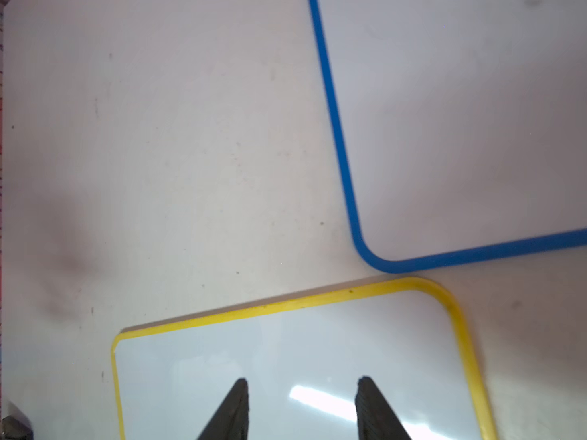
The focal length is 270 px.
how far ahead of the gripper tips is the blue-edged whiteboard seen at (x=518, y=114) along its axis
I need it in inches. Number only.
2.5
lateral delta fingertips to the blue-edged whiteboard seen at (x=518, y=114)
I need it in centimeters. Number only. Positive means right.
+8.9
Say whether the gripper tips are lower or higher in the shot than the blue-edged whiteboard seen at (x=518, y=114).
lower
